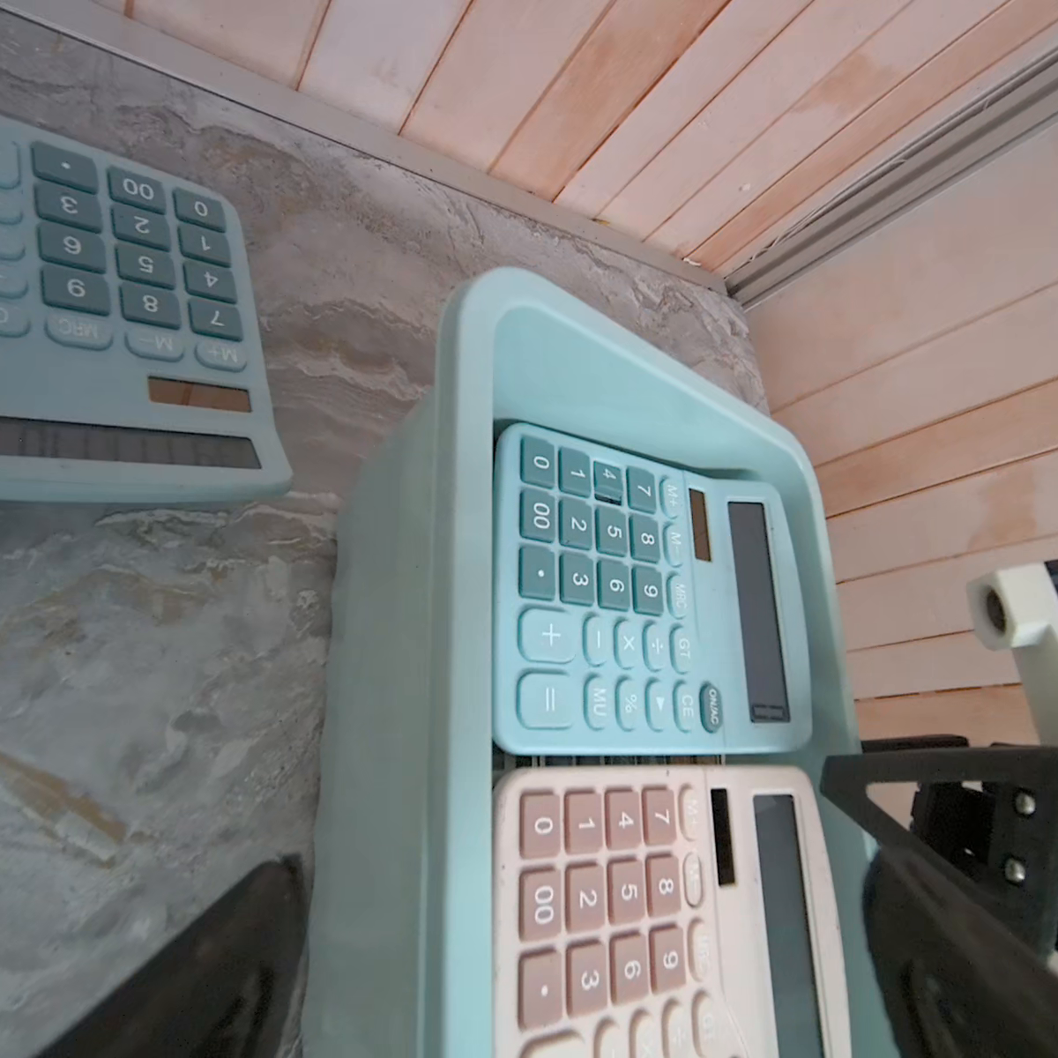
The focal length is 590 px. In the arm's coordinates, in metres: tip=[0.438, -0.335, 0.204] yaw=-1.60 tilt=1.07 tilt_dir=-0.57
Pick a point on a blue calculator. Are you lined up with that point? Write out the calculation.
Blue calculator: at (649, 611)
Where the gripper would land, going straight down: (244, 832)
Error right in the image ≈ 0.097 m
Error up in the image ≈ 0.073 m
Image right, in the arm's axes = (cos(yaw), sin(yaw)) = (cos(-1.60), sin(-1.60)) = (-0.029, -1.000)
Image up, in the arm's axes = (-sin(yaw), cos(yaw)) = (1.000, -0.029)
Move = error right · image right + error up · image up = 0.097 · (-0.029, -1.000) + 0.073 · (1.000, -0.029) = (0.070, -0.099) m
New position = tip + move = (0.438, -0.335) + (0.070, -0.099) = (0.508, -0.434) m
Distance to move = √(0.070² + (-0.099)²) = 0.121 m
Lined up (within 0.02 m)? 0.121 ≥ 0.02, so no
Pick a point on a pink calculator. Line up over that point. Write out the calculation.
Pink calculator: at (666, 931)
Where the gripper would land, going straight down: (244, 832)
Error right in the image ≈ 0.092 m
Error up in the image ≈ -0.025 m
Image right, in the arm's axes = (cos(yaw), sin(yaw)) = (cos(-1.60), sin(-1.60)) = (-0.029, -1.000)
Image up, in the arm's axes = (-sin(yaw), cos(yaw)) = (1.000, -0.029)
Move = error right · image right + error up · image up = 0.092 · (-0.029, -1.000) + (-0.025) · (1.000, -0.029) = (-0.028, -0.091) m
New position = tip + move = (0.438, -0.335) + (-0.028, -0.091) = (0.410, -0.426) m
Distance to move = √((-0.028)² + (-0.091)²) = 0.095 m
Lined up to begin with (within 0.02 m)? 0.095 ≥ 0.02, so no
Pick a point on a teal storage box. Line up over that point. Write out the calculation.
Teal storage box: at (538, 361)
Where the gripper would land, going straight down: (244, 832)
Error right in the image ≈ 0.027 m
Error up in the image ≈ 0.137 m
Image right, in the arm's axes = (cos(yaw), sin(yaw)) = (cos(-1.60), sin(-1.60)) = (-0.029, -1.000)
Image up, in the arm's axes = (-sin(yaw), cos(yaw)) = (1.000, -0.029)
Move = error right · image right + error up · image up = 0.027 · (-0.029, -1.000) + 0.137 · (1.000, -0.029) = (0.136, -0.031) m
New position = tip + move = (0.438, -0.335) + (0.136, -0.031) = (0.574, -0.366) m
Distance to move = √(0.136² + (-0.031)²) = 0.139 m
Lined up to begin with (within 0.02 m)? 0.139 ≥ 0.02, so no
